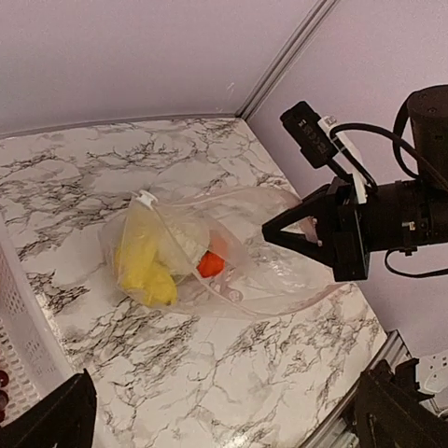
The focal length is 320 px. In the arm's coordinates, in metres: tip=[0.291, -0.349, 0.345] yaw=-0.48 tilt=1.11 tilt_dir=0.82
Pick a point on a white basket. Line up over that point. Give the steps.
White basket: pixel (11, 321)
Going straight down, the gripper lands at: (101, 409)
Error right in the picture ≈ -0.133 m
Error up in the picture ≈ 0.086 m
Picture right, in the arm's axes = (cos(yaw), sin(yaw)) = (cos(-0.48), sin(-0.48)) = (0.887, -0.462)
Picture up, in the arm's axes = (-sin(yaw), cos(yaw)) = (0.462, 0.887)
Move = error right * picture right + error up * picture up = -0.133 * (0.887, -0.462) + 0.086 * (0.462, 0.887) = (-0.078, 0.138) m
Target = tip + move = (0.291, -0.349) + (-0.078, 0.138) = (0.213, -0.211) m
Distance to move = sqrt((-0.078)^2 + 0.138^2) = 0.159 m
Lined up already (within 0.02 m)? 0.159 >= 0.02, so no
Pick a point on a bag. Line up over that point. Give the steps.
Bag: pixel (156, 259)
Going straight down, the gripper lands at: (101, 409)
Error right in the picture ≈ 0.031 m
Error up in the picture ≈ 0.179 m
Picture right, in the arm's axes = (cos(yaw), sin(yaw)) = (cos(-0.48), sin(-0.48)) = (0.887, -0.462)
Picture up, in the arm's axes = (-sin(yaw), cos(yaw)) = (0.462, 0.887)
Move = error right * picture right + error up * picture up = 0.031 * (0.887, -0.462) + 0.179 * (0.462, 0.887) = (0.110, 0.144) m
Target = tip + move = (0.291, -0.349) + (0.110, 0.144) = (0.401, -0.205) m
Distance to move = sqrt(0.110^2 + 0.144^2) = 0.181 m
Lined up already (within 0.02 m)? 0.181 >= 0.02, so no
